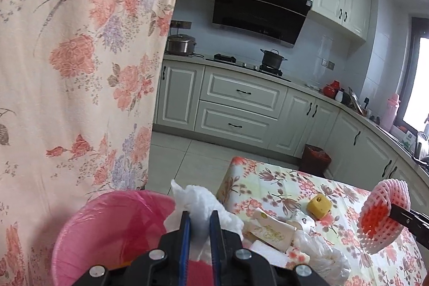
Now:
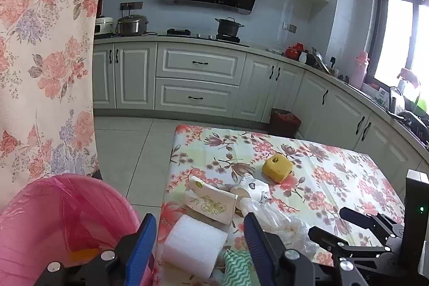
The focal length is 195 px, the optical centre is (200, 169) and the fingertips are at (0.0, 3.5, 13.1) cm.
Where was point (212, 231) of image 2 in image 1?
[278, 255]
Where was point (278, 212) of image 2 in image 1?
[325, 243]
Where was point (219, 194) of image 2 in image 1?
[281, 225]
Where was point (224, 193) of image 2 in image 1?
[285, 225]
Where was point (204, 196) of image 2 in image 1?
[266, 225]
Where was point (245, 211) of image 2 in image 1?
[297, 241]
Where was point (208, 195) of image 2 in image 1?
[270, 225]
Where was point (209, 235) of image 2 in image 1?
[276, 258]
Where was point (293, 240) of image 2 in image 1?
[332, 266]
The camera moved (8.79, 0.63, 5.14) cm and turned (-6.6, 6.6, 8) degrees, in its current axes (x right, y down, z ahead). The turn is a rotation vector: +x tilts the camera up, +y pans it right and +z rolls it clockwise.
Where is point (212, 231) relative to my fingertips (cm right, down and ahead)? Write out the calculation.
In image 1: (278, 255)
Lens distortion: too large to triangulate
Depth ≈ 23.3 cm
Right of the camera ≈ 1.6 cm
Down from the camera ≈ 7.6 cm
From the fingertips = (right, down, depth) − fingertips = (1.6, 7.6, 23.3) − (0.0, 3.5, 13.1) = (1.6, 4.1, 10.2) cm
Between the fingers? no
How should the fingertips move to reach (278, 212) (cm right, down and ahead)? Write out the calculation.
In image 1: (325, 243)
Lens distortion: too large to triangulate
Depth ≈ 26.0 cm
Right of the camera ≈ 11.3 cm
Down from the camera ≈ 6.1 cm
From the fingertips = (right, down, depth) − fingertips = (11.3, 6.1, 26.0) − (0.0, 3.5, 13.1) = (11.3, 2.6, 12.9) cm
Between the fingers? no
